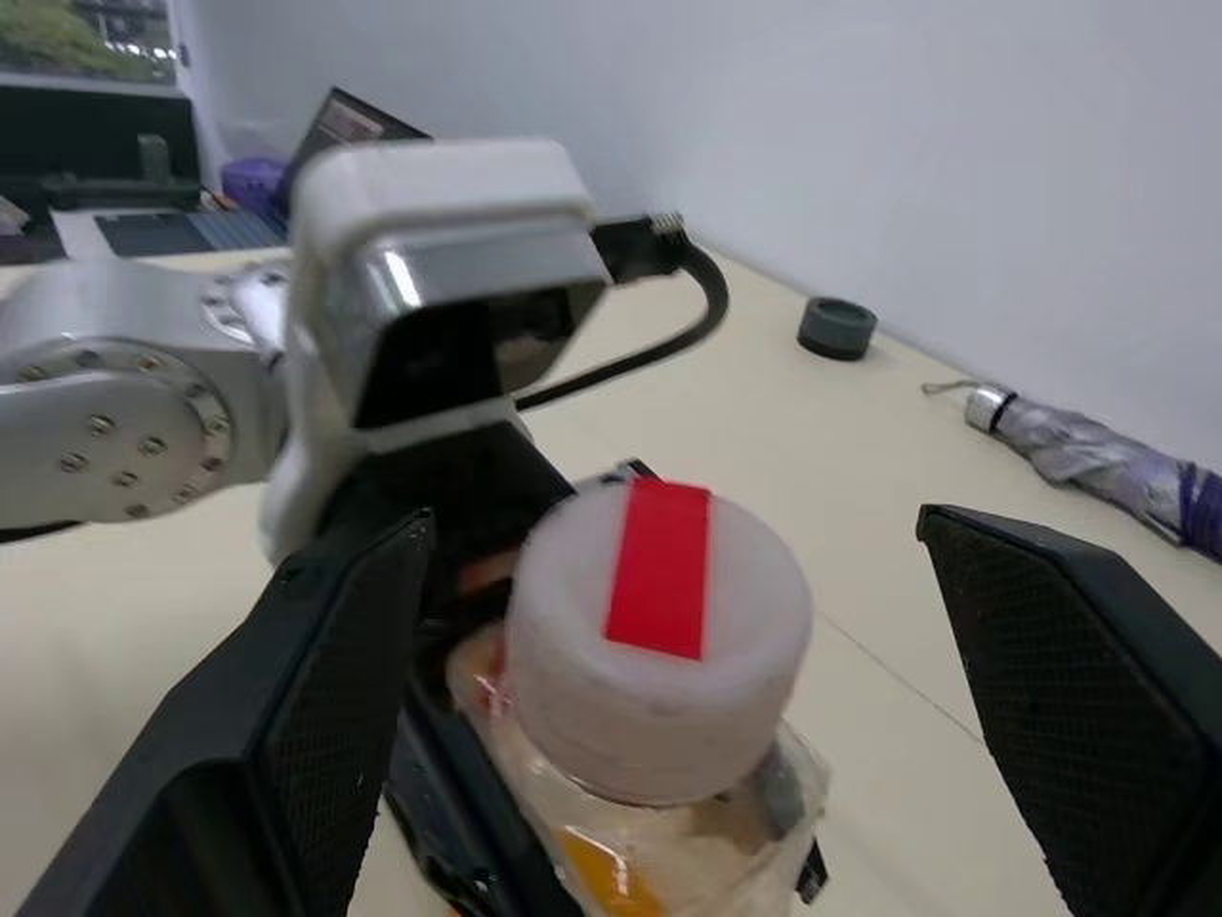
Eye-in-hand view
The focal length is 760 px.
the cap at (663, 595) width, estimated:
0.038 meters
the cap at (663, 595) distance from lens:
0.096 meters
